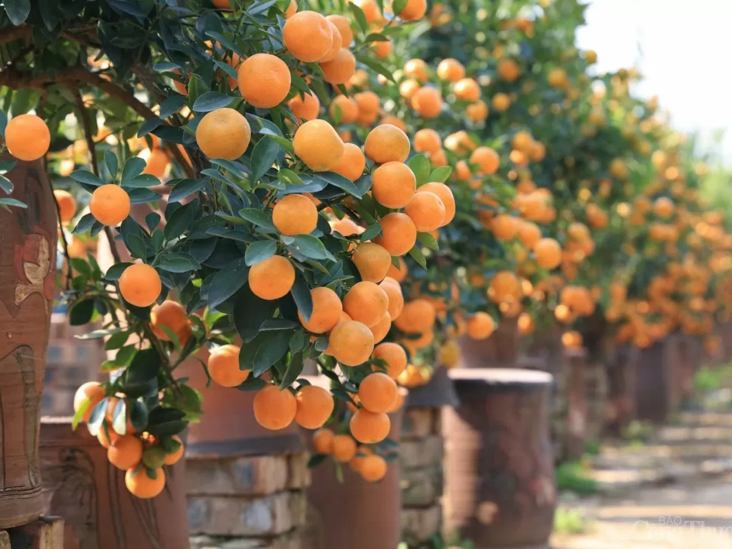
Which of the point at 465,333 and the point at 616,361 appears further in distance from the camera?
the point at 616,361

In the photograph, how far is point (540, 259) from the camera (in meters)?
3.28

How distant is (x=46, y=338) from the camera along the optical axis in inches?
74.1

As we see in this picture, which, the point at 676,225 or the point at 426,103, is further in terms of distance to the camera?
the point at 676,225

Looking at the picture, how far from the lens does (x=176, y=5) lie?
5.57 ft

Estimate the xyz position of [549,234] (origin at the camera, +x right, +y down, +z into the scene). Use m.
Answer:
(0.83, -0.18, 4.45)

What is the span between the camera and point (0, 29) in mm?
1880

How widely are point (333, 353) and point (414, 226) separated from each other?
254mm

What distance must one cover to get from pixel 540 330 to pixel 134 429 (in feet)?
16.5

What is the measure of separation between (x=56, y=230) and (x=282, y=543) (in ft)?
4.85

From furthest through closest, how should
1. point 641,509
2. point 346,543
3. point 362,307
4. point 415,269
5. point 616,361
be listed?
point 616,361
point 641,509
point 346,543
point 415,269
point 362,307

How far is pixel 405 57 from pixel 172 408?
2.34 m

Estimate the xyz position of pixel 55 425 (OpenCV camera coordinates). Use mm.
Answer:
(-730, 354, 2299)

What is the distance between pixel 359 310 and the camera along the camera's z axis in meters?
1.48

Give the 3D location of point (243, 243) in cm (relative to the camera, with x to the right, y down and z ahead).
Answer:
(-18, -5, 148)

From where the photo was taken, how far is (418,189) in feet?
5.55

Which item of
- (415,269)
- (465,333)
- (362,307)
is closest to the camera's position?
(362,307)

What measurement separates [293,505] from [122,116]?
4.72 ft

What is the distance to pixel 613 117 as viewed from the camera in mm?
5875

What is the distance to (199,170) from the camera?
170 centimetres

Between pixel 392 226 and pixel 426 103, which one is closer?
pixel 392 226

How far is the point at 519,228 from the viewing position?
10.1 ft

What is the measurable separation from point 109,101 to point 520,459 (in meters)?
3.11
